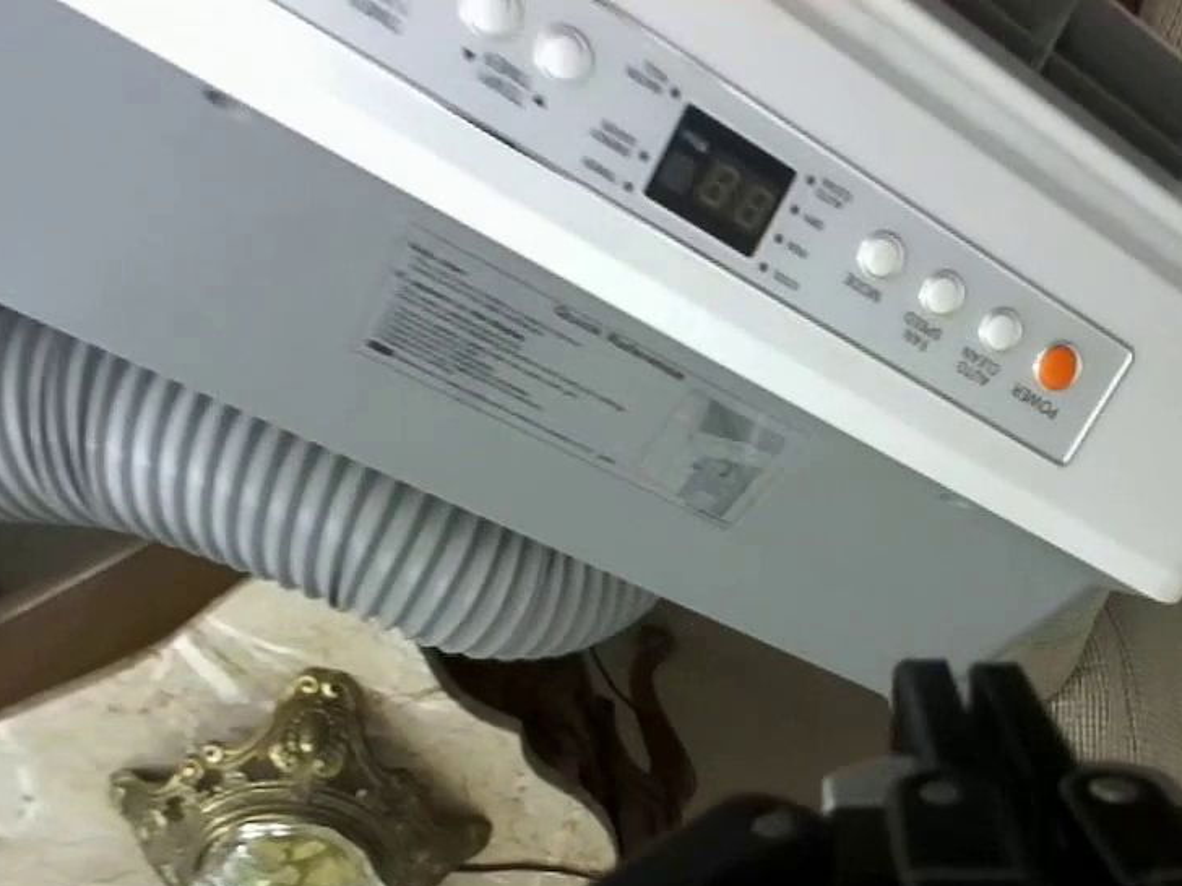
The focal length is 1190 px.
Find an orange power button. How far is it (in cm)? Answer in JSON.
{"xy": [1056, 369], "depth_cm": 41.6}
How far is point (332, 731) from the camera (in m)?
0.745
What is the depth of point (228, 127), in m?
0.351
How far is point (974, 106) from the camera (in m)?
0.376
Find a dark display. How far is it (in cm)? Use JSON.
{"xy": [720, 180], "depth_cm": 36.7}
